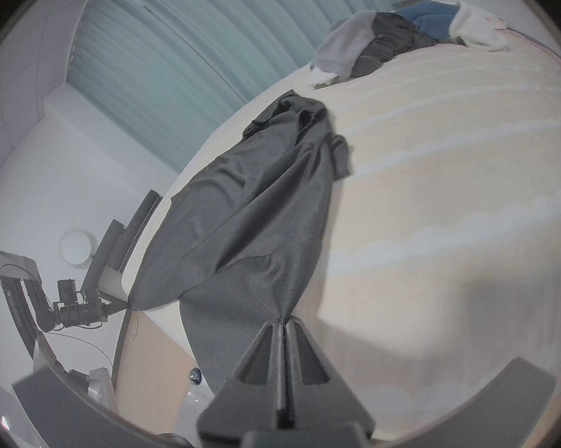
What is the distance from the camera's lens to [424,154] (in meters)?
0.098

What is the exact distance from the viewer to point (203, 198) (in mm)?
317

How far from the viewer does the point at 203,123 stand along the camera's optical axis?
1682 millimetres

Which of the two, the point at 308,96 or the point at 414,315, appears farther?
the point at 308,96

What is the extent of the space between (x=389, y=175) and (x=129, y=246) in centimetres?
254.4

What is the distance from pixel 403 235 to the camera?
0.268 ft

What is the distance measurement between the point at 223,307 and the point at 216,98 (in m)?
1.964

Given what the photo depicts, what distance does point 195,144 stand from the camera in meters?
1.944

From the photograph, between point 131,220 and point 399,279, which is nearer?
point 399,279

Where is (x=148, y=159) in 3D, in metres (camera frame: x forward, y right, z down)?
(1.984, -1.893, -0.951)

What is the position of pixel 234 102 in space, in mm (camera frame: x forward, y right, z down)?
(1439, -452, -1211)

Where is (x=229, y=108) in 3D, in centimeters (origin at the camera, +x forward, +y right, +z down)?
(150.4, -51.7, -118.6)

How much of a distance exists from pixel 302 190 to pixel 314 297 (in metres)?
0.089

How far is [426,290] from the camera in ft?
0.200

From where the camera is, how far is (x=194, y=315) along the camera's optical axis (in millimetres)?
148

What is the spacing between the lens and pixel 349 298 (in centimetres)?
8.3

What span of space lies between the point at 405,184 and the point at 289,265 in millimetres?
96

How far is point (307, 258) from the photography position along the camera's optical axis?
0.352 ft

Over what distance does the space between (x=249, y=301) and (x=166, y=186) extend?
2780 millimetres

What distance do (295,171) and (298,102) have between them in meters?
0.177

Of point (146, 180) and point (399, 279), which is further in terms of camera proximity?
point (146, 180)

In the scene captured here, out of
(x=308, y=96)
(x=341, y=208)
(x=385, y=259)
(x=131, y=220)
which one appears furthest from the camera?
(x=131, y=220)

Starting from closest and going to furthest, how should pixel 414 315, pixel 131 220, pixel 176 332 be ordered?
pixel 414 315
pixel 176 332
pixel 131 220
